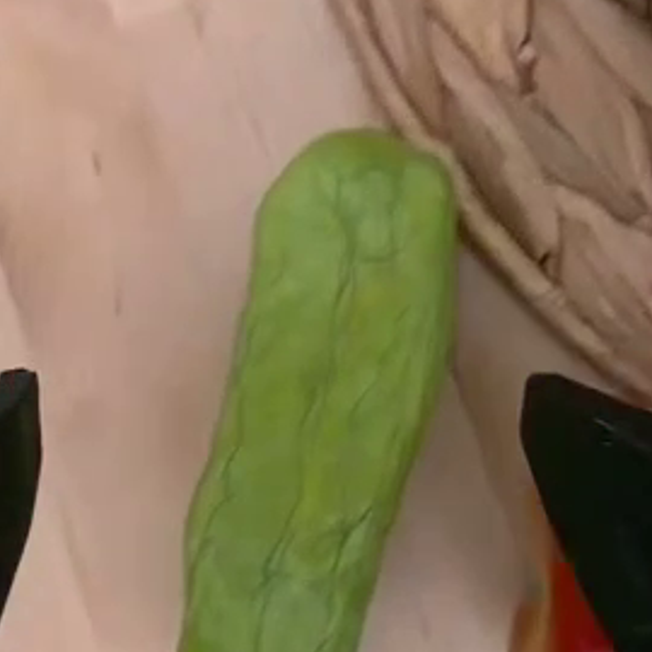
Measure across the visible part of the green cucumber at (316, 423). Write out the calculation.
Physical size ≈ 3.6 cm
Endpoints: (224, 403), (417, 447)
Size in pixels = √((417 - 224)² + (447 - 403)²) = 198 px
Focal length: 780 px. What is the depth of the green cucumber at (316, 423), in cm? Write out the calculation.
Distance from the camera = focal length × physical size / size in pixels = 780 × 3.6 / 198 = 14.2 cm
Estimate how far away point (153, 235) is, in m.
0.188
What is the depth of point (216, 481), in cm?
14.7
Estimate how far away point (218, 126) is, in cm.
18.6
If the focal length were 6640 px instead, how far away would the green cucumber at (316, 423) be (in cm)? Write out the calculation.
Distance from the camera = focal length × physical size / size in pixels = 6640 × 3.6 / 198 = 120.7 cm
